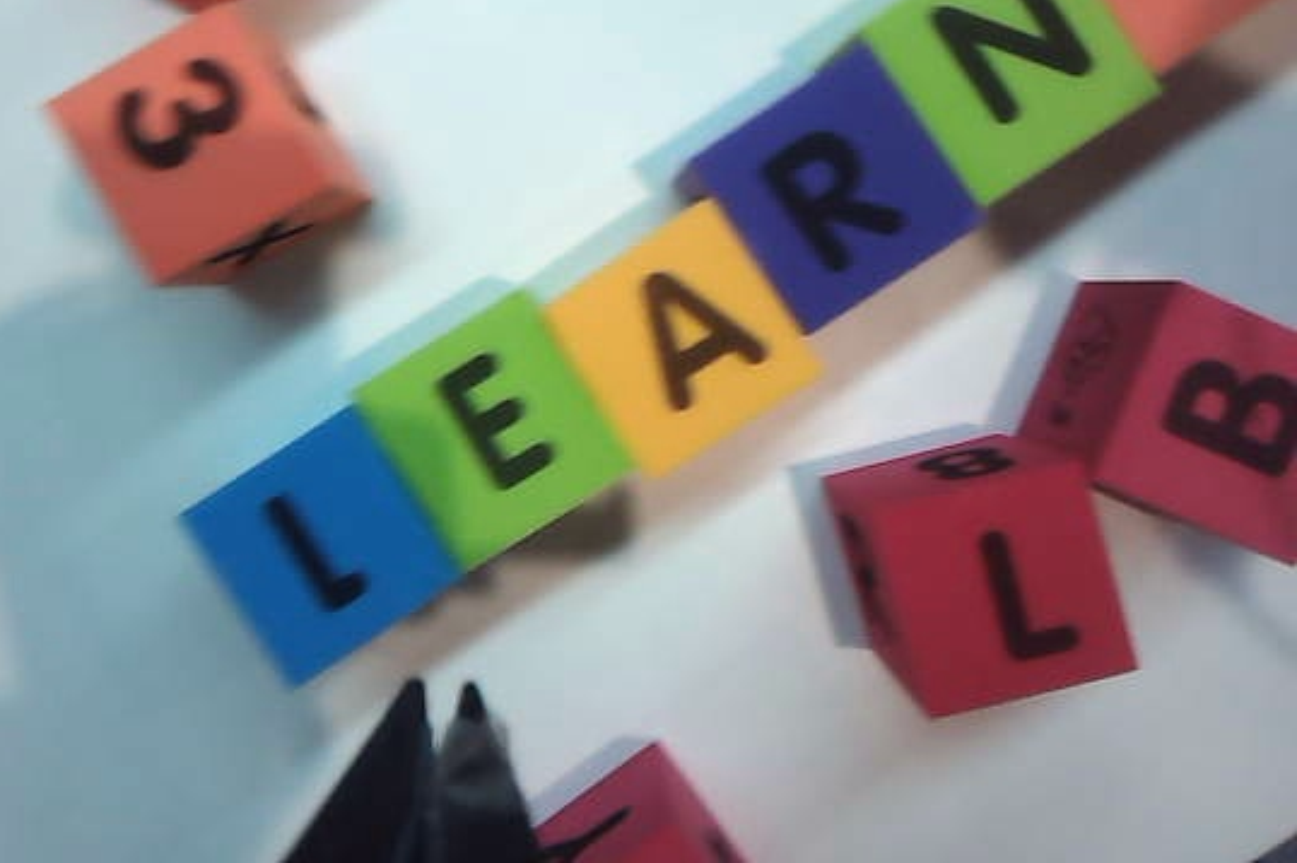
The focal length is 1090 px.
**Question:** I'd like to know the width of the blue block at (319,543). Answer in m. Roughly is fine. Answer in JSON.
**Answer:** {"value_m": 0.05}

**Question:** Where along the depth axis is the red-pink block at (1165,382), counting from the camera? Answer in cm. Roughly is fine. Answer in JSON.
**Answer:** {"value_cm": 25}

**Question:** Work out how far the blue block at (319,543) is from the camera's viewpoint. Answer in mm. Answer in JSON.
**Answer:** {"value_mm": 260}

